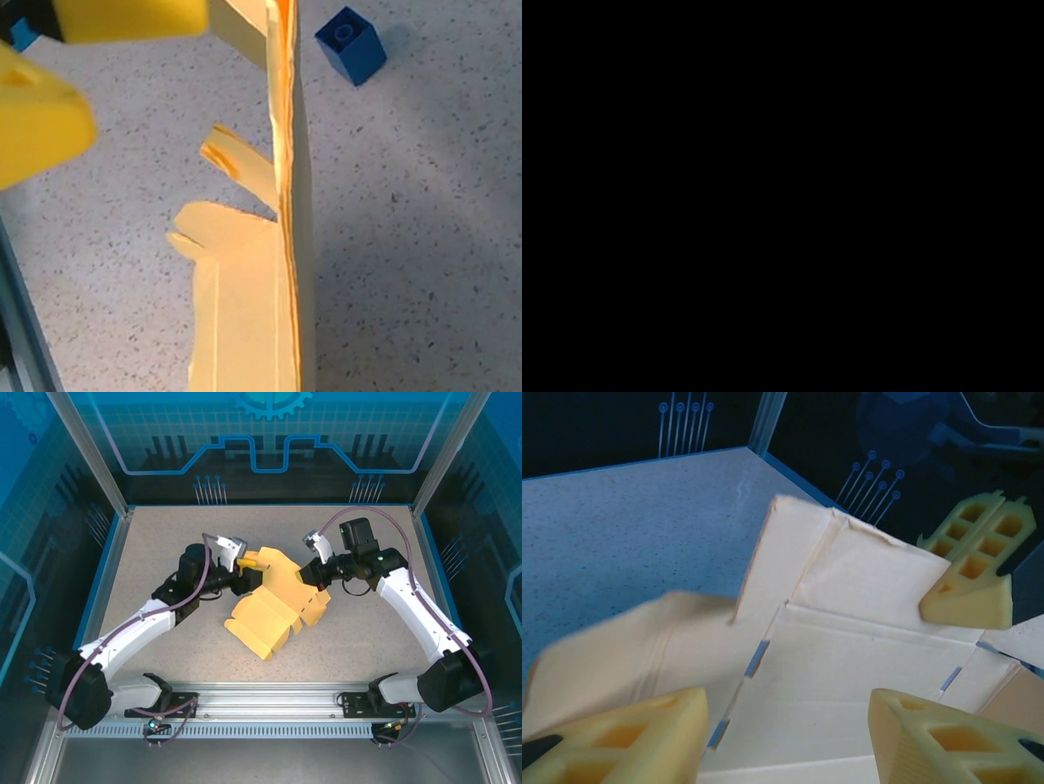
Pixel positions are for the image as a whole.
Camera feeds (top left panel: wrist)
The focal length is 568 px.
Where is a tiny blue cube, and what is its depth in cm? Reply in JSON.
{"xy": [353, 45], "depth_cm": 39.1}
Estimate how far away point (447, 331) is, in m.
0.332
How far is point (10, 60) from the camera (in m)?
0.113
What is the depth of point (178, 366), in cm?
39.6
